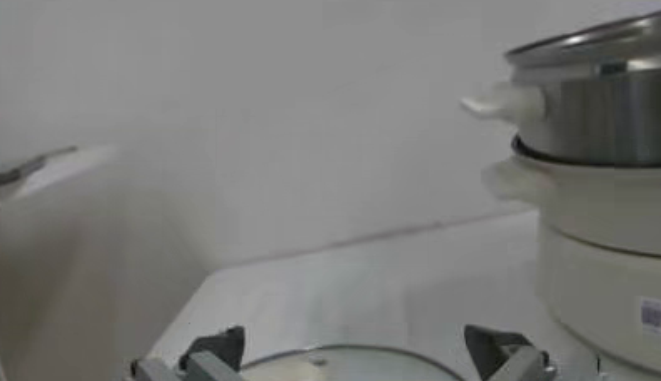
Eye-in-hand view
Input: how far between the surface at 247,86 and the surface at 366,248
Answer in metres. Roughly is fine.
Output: 0.26 m
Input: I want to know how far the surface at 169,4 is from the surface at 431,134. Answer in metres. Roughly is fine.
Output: 0.37 m
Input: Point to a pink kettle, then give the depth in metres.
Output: I don't see the pink kettle anywhere in the frame.
